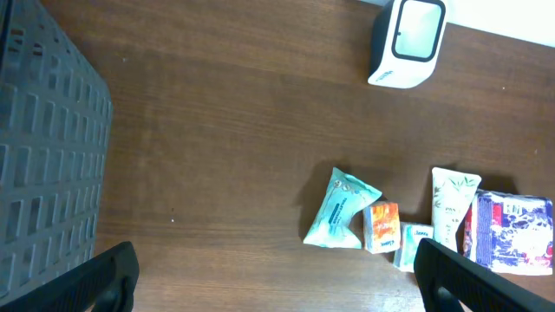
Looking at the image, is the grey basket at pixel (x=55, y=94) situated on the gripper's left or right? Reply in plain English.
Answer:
With respect to the fingers, the grey basket at pixel (x=55, y=94) is located on the left.
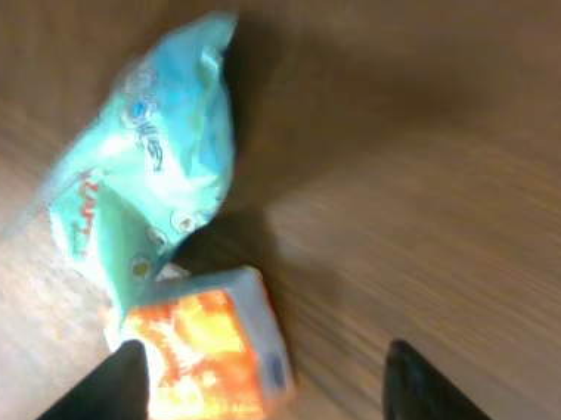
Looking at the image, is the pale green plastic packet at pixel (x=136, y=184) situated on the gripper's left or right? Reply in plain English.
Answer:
With respect to the fingers, the pale green plastic packet at pixel (x=136, y=184) is located on the left.
